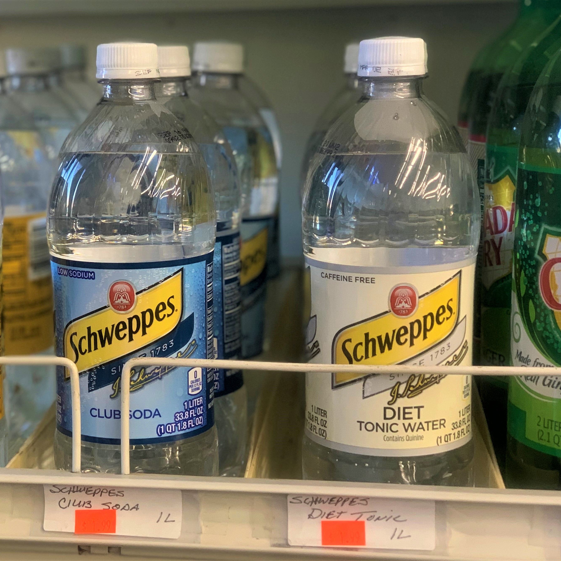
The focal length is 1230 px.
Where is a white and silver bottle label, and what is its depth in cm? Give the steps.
Location: (389, 339)
Opposite edges: (386, 455), (393, 268)
Span in the image = √((393 - 386)² + (455 - 268)²) = 187 px
Physical span ≈ 8.5 cm
Depth = focal length · physical span / span in the image = 1230 · 8.5 / 187 = 55.9 cm
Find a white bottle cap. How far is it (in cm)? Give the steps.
Location: (393, 56)
Opposite edges: (357, 57), (427, 55)
Span in the image = √((427 - 357)² + (57 - 55)²) = 70 px
Physical span ≈ 3.2 cm
Depth = focal length · physical span / span in the image = 1230 · 3.2 / 70 = 56.2 cm
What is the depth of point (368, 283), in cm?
55.5
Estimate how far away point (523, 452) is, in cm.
58.2
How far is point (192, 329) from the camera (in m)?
0.579
